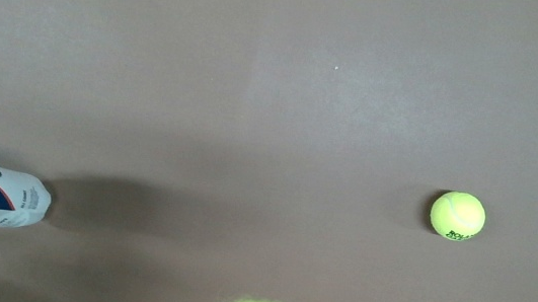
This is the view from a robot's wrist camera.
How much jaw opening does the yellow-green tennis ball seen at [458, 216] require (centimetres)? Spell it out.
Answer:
Seven centimetres.
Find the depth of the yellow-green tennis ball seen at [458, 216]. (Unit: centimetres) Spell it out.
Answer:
Fifty-one centimetres.
